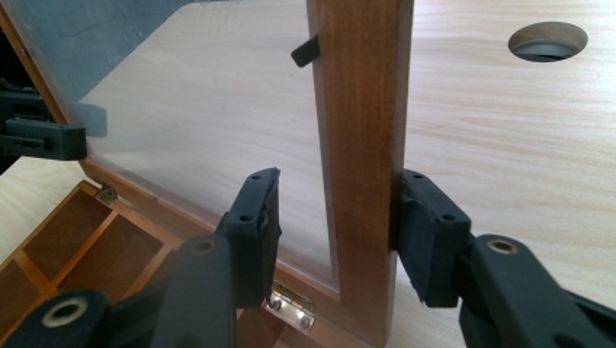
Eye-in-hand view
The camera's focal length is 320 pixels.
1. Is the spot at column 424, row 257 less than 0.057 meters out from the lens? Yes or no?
no
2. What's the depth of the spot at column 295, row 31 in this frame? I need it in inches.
3
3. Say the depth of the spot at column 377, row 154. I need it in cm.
8
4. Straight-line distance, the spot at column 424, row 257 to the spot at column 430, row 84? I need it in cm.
22
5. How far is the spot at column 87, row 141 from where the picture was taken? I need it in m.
0.22
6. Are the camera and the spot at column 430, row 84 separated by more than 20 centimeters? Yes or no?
yes
